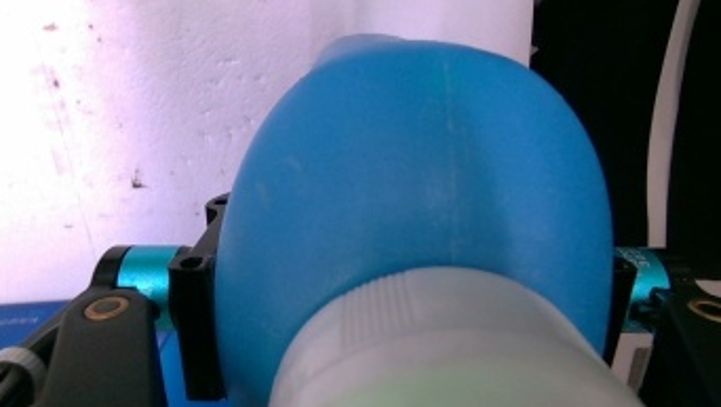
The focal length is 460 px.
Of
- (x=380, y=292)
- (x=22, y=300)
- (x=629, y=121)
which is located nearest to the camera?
(x=380, y=292)

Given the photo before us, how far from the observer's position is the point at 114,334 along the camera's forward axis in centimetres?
7.2

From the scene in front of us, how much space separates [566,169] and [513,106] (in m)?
0.015

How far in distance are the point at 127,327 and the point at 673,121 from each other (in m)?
0.405

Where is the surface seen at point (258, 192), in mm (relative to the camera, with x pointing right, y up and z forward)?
(-19, 2, 84)

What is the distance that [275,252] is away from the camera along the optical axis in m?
0.081

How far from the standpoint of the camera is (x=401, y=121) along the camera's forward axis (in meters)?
0.083

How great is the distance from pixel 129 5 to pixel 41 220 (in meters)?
0.153

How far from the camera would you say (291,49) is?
277mm

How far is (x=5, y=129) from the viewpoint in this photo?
0.275 metres

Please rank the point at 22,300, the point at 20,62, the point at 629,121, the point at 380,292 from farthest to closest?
1. the point at 629,121
2. the point at 22,300
3. the point at 20,62
4. the point at 380,292

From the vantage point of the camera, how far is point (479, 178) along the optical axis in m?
0.081

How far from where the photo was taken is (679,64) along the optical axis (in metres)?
0.342

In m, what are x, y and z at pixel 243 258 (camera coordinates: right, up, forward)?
(-0.022, -0.010, 0.084)

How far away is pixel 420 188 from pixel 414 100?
0.055 ft

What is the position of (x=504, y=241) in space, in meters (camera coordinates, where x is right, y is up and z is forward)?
(0.025, -0.007, 0.080)

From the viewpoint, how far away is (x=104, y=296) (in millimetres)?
83

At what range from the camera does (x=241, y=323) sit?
84 millimetres

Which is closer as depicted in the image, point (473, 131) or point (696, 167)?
point (473, 131)

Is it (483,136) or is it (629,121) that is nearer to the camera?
(483,136)

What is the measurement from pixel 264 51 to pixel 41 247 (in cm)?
20.3

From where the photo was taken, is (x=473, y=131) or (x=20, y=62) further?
(x=20, y=62)

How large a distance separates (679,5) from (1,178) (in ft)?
1.535
